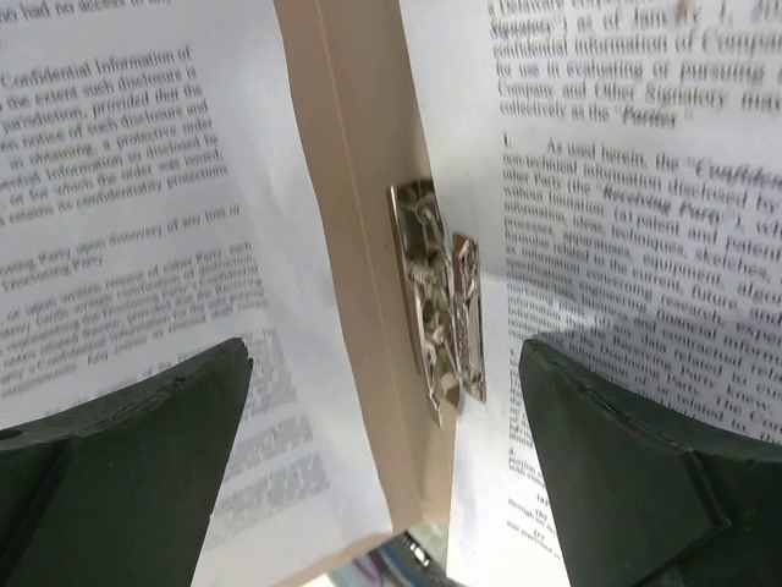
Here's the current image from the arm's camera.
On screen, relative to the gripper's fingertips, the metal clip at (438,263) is higher.
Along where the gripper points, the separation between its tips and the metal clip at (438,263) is 0.030m.
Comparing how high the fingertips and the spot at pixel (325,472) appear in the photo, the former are higher.
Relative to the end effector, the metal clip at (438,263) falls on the right.
